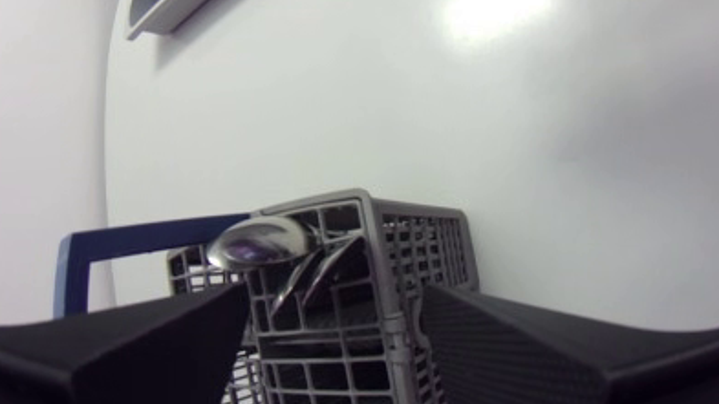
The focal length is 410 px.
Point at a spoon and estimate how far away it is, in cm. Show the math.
Position in the image: (257, 240)
Edges: (207, 253), (310, 231)
Span in the image = sqrt((310 - 207)**2 + (253 - 231)**2) = 105 px
Real span ~ 4.1 cm
Depth = focal length * real span / span in the image = 410 * 4.1 / 105 = 16.0 cm
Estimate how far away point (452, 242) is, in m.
0.22
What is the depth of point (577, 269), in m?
0.21
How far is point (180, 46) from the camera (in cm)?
47.3
